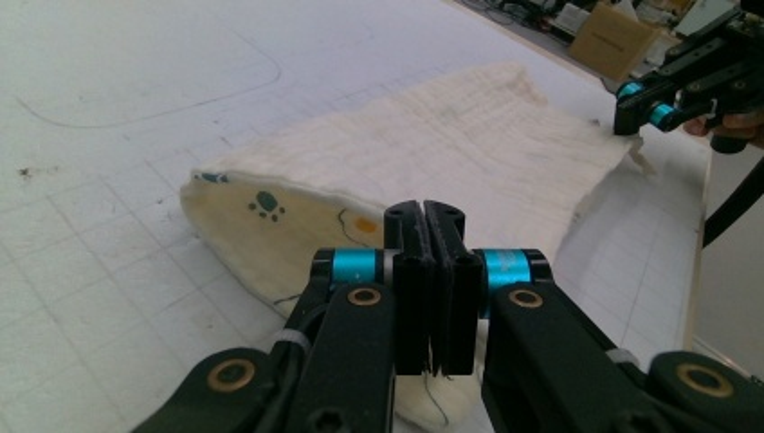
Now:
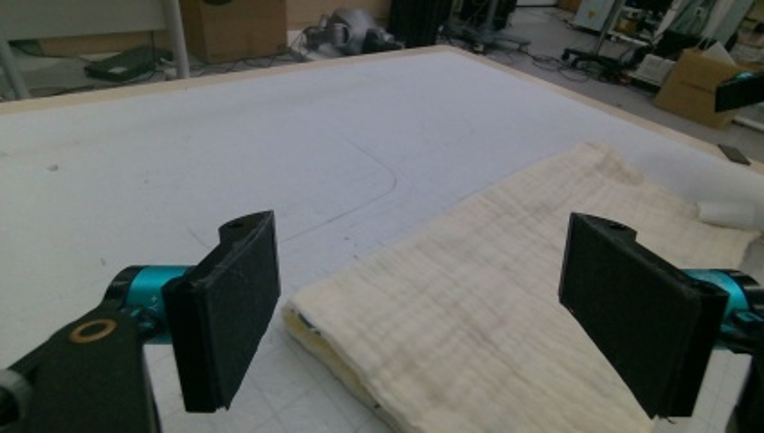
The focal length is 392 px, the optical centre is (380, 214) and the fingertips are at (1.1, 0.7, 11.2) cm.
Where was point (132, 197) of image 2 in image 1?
out of view
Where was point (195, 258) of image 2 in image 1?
[23, 128]
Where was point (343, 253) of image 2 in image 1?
[209, 135]
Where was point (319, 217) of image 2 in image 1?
[187, 100]
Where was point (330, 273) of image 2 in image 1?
[193, 151]
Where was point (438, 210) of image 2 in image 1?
[323, 103]
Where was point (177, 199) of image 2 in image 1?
[3, 66]
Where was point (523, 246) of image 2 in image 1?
[429, 141]
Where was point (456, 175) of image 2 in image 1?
[350, 75]
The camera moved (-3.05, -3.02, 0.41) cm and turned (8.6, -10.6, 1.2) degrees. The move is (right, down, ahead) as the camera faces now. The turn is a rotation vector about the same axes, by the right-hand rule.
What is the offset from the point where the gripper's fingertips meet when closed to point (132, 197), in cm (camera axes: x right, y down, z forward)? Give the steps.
Match in image 1: out of view, so can't triangulate
Estimated depth ≈ 23.2 cm
Right of the camera = (x - centre x) × depth / focal length = (132 - 380) × 23.2 / 392 = -14.7 cm
Down from the camera = (y - centre y) × depth / focal length = (197 - 214) × 23.2 / 392 = -1.0 cm
From the fingertips = (right, down, depth) - fingertips = (-14.7, -1.0, 23.2) - (1.1, 0.7, 11.2) = (-15.8, -1.7, 12.0) cm
Is that point where the fingertips would close? no
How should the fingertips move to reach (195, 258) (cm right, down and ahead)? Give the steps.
Match in image 1: (23, 128)
Lens distortion: small
With the camera's turn undone = (23, 128) rotated by (-8.6, 10.6, -1.2) degrees = (142, 201)
Shift in y = 201 - 258 = -57 px
Pixels from centre = 201 - 214 = -13 px
Depth = (focal length × move down - pixels from centre × move ahead) / shift = (392 × (-3.02) - (-13) × 0.41) / (-57) = (-1183.84 - (-5.33)) / (-57) = -1178.51 / (-57) = 20.7 cm
Right of the camera = (x - centre x) × depth / focal length = (195 - 380) × 20.7 / 392 = -9.8 cm
Down from the camera = (y - centre y) × depth / focal length = (258 - 214) × 20.7 / 392 = 2.3 cm
From the fingertips = (right, down, depth) - fingertips = (-9.8, 2.3, 20.7) - (1.1, 0.7, 11.2) = (-10.9, 1.6, 9.5) cm
Is that point where the fingertips would close? no
